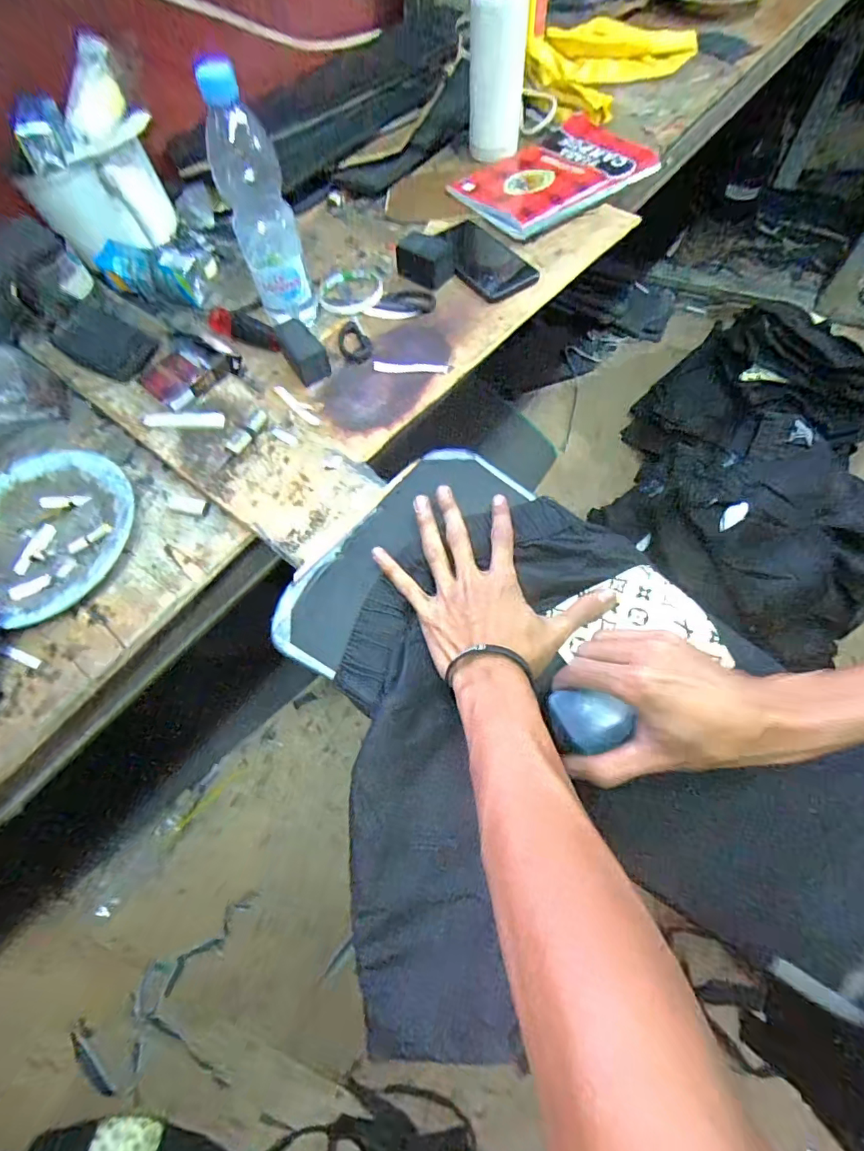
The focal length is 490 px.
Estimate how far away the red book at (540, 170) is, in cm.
71.4
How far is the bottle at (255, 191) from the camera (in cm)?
53.2
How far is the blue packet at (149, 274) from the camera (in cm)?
64.4
